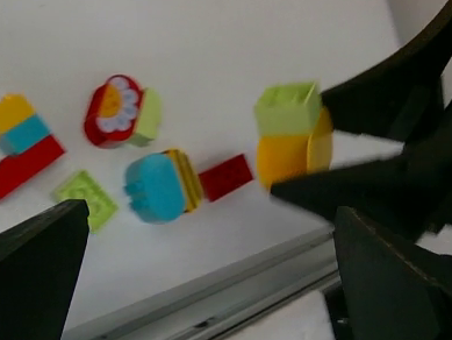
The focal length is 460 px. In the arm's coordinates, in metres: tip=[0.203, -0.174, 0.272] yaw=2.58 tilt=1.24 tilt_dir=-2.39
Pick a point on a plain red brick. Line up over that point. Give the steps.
Plain red brick: pixel (227, 177)
Going straight down, the gripper lands at: (16, 257)
Offset right in the image ≈ 0.190 m
Offset up in the image ≈ 0.090 m
Image right, in the arm's axes = (cos(yaw), sin(yaw)) = (cos(2.58), sin(2.58)) = (-0.846, 0.533)
Image up, in the arm's axes = (-sin(yaw), cos(yaw)) = (-0.533, -0.846)
Move = offset right × image right + offset up × image up = 0.190 × (-0.846, 0.533) + 0.090 × (-0.533, -0.846) = (-0.209, 0.025) m
Goal = tip + move = (0.203, -0.174) + (-0.209, 0.025) = (-0.006, -0.149) m
Length of the move = √((-0.209)² + 0.025²) = 0.210 m
Already lined up (within 0.02 m)? 0.210 ≥ 0.02, so no
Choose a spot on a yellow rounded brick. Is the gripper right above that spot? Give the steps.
Yellow rounded brick: pixel (287, 158)
Going straight down, the gripper lands at: (16, 257)
Offset right in the image ≈ 0.098 m
Offset up in the image ≈ 0.051 m
Image right, in the arm's axes = (cos(yaw), sin(yaw)) = (cos(2.58), sin(2.58)) = (-0.846, 0.533)
Image up, in the arm's axes = (-sin(yaw), cos(yaw)) = (-0.533, -0.846)
Move = offset right × image right + offset up × image up = 0.098 × (-0.846, 0.533) + 0.051 × (-0.533, -0.846) = (-0.110, 0.009) m
Goal = tip + move = (0.203, -0.174) + (-0.110, 0.009) = (0.093, -0.165) m
Length of the move = √((-0.110)² + 0.009²) = 0.110 m
Lined up (within 0.02 m)? 0.110 ≥ 0.02, so no
